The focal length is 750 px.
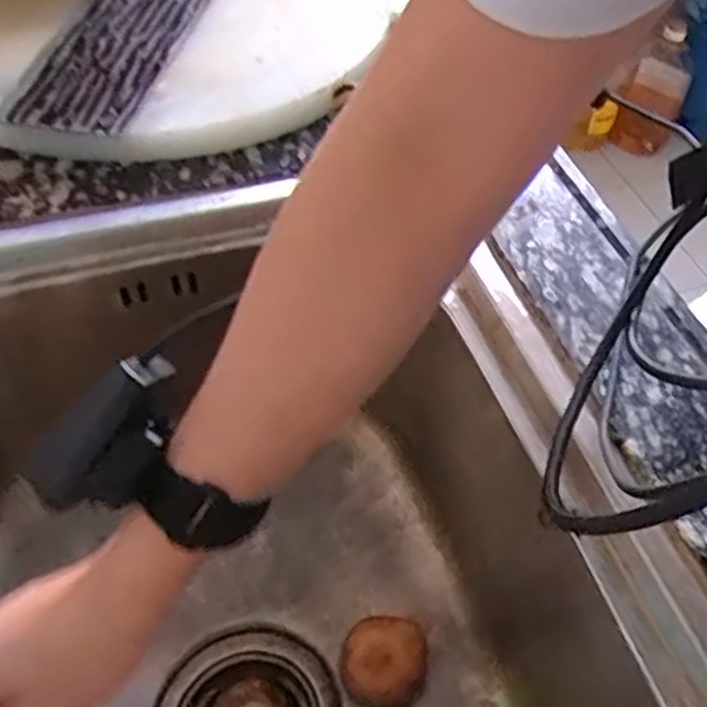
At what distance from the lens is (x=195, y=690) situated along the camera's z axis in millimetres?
485

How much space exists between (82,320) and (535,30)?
1.110 ft

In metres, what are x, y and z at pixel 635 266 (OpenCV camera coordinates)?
(0.166, -0.052, 0.427)

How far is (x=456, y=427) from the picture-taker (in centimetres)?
51.9

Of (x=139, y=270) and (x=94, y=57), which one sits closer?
(x=139, y=270)

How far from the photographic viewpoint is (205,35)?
0.54m

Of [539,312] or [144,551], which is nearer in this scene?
[144,551]

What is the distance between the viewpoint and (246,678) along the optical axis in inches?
19.33

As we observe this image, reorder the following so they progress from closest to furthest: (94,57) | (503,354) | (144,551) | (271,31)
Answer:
(144,551), (503,354), (94,57), (271,31)

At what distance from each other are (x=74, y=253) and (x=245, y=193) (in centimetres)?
10.6

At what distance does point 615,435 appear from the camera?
0.36 metres

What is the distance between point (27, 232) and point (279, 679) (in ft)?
1.03

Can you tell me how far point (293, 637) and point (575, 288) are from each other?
28.7 centimetres

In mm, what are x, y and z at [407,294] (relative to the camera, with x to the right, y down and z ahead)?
(22, -23, 292)

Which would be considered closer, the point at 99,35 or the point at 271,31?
the point at 99,35

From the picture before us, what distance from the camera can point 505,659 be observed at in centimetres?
47.0

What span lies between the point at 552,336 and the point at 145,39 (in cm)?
34.5

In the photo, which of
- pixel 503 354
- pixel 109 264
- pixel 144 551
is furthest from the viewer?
pixel 109 264

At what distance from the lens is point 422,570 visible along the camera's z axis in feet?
1.69

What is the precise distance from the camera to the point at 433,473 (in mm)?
514

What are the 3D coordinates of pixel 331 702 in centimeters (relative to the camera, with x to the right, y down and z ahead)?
(-1.2, 21.3, 47.4)

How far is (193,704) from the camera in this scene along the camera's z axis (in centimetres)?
48.3

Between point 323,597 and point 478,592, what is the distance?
0.10m
